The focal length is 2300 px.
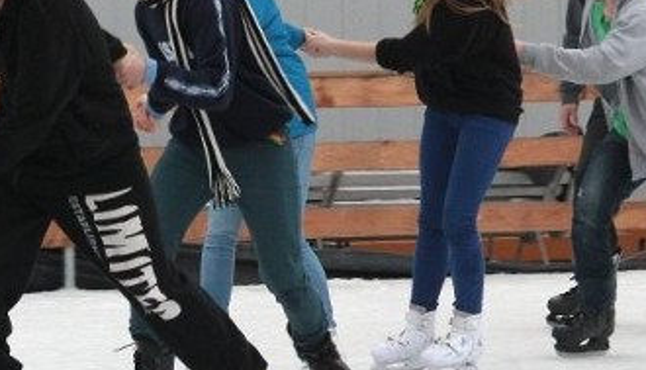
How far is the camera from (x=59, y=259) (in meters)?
10.5

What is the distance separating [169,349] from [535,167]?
4.71 metres

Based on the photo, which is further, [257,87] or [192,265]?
[192,265]

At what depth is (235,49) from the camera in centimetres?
661

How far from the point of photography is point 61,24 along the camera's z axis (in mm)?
6015

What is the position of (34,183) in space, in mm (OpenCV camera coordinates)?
(-773, -5, 6208)

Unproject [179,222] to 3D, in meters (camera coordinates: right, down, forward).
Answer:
(-0.44, 0.11, 7.05)

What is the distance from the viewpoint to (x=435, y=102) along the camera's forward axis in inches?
302

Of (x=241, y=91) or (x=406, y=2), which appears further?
(x=406, y=2)

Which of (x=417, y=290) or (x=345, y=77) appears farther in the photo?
(x=345, y=77)

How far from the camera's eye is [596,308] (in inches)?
332

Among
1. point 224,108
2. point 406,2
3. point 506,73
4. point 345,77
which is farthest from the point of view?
point 406,2

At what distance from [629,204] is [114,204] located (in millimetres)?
5256

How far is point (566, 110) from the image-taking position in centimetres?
995

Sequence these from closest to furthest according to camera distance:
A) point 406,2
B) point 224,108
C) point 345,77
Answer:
point 224,108 → point 345,77 → point 406,2

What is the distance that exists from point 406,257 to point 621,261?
112cm

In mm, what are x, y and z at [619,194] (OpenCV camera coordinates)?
(1095, 36, 8471)

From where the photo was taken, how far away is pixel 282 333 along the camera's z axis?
916 cm

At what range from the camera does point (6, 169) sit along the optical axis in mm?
6002

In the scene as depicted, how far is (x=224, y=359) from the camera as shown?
20.7ft

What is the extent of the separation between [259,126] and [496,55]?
3.67 feet

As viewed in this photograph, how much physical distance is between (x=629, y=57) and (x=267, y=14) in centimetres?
134

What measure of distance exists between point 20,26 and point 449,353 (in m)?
2.37
